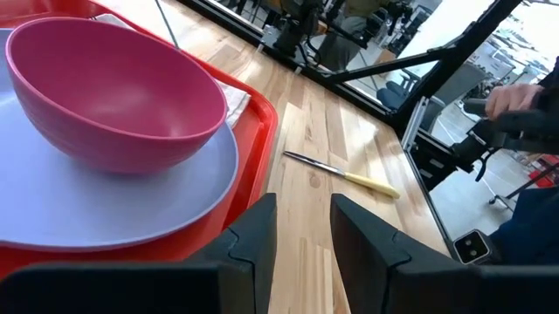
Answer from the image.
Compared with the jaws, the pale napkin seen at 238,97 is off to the left.
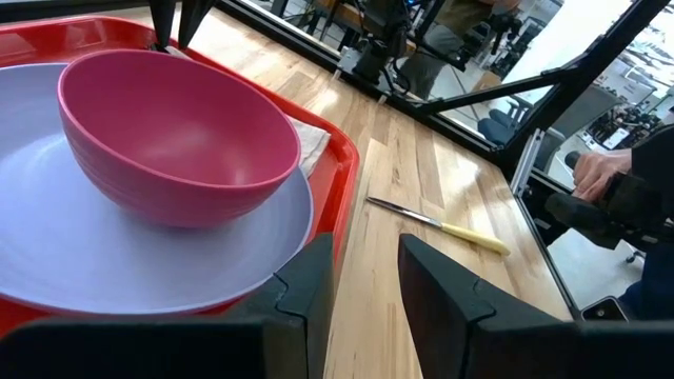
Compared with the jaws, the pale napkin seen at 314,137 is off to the left.
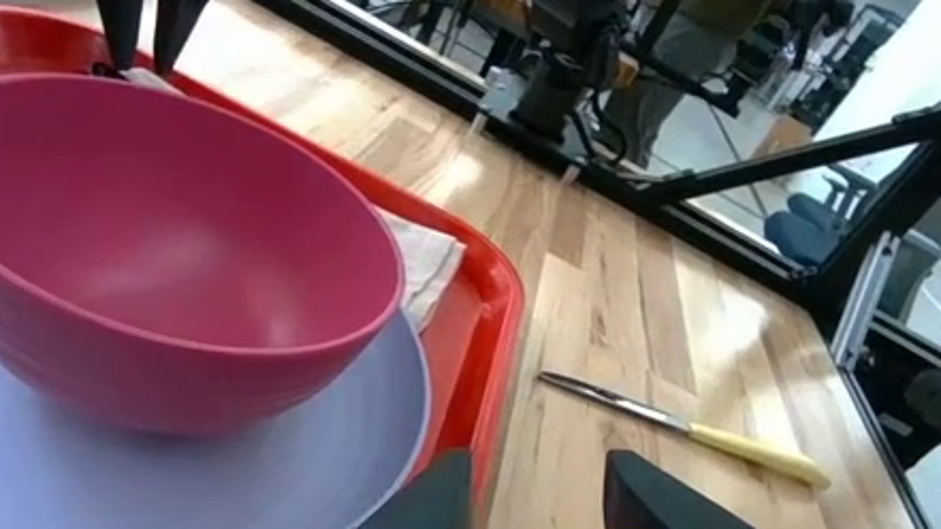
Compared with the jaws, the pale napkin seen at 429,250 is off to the left.
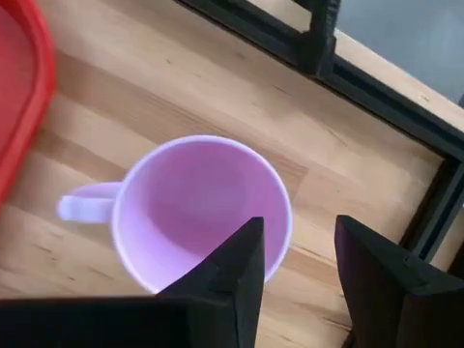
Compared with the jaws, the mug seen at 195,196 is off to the left.
